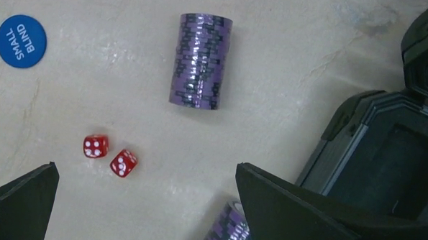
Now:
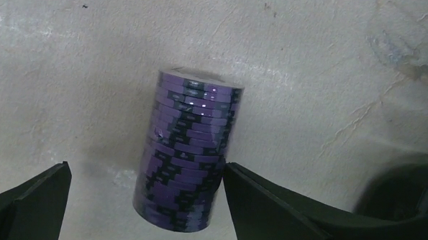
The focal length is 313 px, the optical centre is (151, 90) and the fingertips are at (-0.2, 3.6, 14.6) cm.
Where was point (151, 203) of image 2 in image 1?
[173, 91]
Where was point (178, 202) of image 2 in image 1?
[185, 86]
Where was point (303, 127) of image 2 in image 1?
[286, 65]
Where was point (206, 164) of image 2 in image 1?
[201, 63]
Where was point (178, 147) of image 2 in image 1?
[184, 53]
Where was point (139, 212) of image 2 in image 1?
[169, 100]
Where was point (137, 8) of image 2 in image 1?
out of view
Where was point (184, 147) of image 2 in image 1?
[187, 52]
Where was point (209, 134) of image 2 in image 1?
[201, 43]
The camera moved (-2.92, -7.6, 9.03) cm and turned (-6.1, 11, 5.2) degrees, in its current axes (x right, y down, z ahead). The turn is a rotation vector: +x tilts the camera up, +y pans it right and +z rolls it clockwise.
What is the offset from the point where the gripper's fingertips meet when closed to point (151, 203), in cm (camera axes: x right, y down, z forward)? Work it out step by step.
Same point in image 1: (173, 91)
Lens distortion: small
With the camera's turn undone = (173, 91) rotated by (6.1, -11, -5.2) degrees = (111, 58)
Shift in y = 58 - 203 = -145 px
Pixels from centre = 58 - 90 = -32 px
Depth = (focal length · move down - pixels from centre · move ahead) / shift = (313 · (-7.6) - (-32) · 9.03) / (-145) = (-2378.8 - (-288.96)) / (-145) = -2089.84 / (-145) = 14.4 cm
Right of the camera = (x - centre x) · depth / focal length = (151 - 151) · 14.4 / 313 = 0.0 cm
Down from the camera = (y - centre y) · depth / focal length = (203 - 90) · 14.4 / 313 = 5.2 cm
From the fingertips = (right, down, depth) - fingertips = (0.0, 5.2, 14.4) - (-0.2, 3.6, 14.6) = (0.2, 1.6, -0.2) cm
Between the fingers? maybe
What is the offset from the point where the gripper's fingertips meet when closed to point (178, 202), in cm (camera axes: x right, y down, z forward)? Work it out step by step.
Same point in image 1: (185, 86)
Lens distortion: small
With the camera's turn undone = (185, 86) rotated by (6.1, -11, -5.2) degrees = (123, 52)
Shift in y = 52 - 202 = -150 px
Pixels from centre = 52 - 90 = -38 px
Depth = (focal length · move down - pixels from centre · move ahead) / shift = (313 · (-7.6) - (-38) · 9.03) / (-150) = (-2378.8 - (-343.14)) / (-150) = -2035.66 / (-150) = 13.6 cm
Right of the camera = (x - centre x) · depth / focal length = (178 - 151) · 13.6 / 313 = 1.2 cm
Down from the camera = (y - centre y) · depth / focal length = (202 - 90) · 13.6 / 313 = 4.9 cm
From the fingertips = (right, down, depth) - fingertips = (1.2, 4.9, 13.6) - (-0.2, 3.6, 14.6) = (1.4, 1.3, -1.0) cm
Between the fingers? yes
